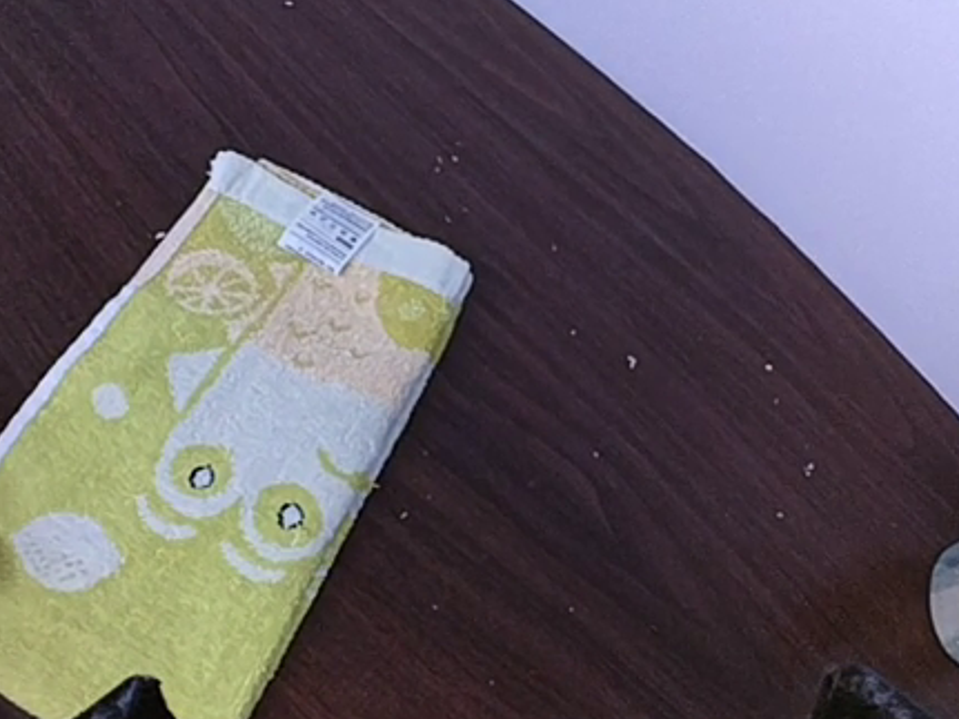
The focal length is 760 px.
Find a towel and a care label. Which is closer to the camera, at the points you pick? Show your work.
Towel: pixel (152, 524), depth ≈ 24.0 cm
Care label: pixel (330, 230), depth ≈ 31.6 cm
Compare the depths: 24.0 < 31.6
Closer to the camera: towel
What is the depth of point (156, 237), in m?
0.308
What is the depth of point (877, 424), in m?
0.395
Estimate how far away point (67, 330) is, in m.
0.275
